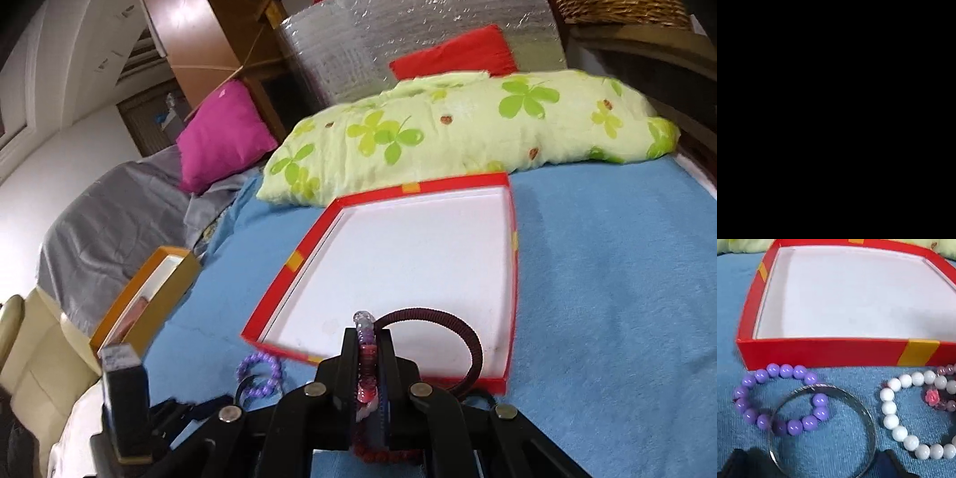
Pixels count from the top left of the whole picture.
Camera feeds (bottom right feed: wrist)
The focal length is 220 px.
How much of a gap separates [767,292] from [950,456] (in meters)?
0.22

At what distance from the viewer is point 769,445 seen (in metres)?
0.11

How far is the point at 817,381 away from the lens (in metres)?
0.14

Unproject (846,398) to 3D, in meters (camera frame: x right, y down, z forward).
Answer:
(0.007, 0.025, 0.139)

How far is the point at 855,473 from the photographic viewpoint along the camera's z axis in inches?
4.22

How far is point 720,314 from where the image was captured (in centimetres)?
19.9

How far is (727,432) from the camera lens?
0.12 meters

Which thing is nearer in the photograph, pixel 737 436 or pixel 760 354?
pixel 737 436

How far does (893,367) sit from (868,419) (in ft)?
0.16

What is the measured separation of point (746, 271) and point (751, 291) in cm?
13.8

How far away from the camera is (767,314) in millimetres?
191

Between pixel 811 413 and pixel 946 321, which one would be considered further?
pixel 946 321

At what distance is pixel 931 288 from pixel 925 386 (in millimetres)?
172

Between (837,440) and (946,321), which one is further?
(946,321)

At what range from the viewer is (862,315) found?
0.20 m

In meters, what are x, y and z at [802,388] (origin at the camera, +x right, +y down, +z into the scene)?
(-0.022, 0.019, 0.135)

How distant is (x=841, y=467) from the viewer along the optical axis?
0.357 feet
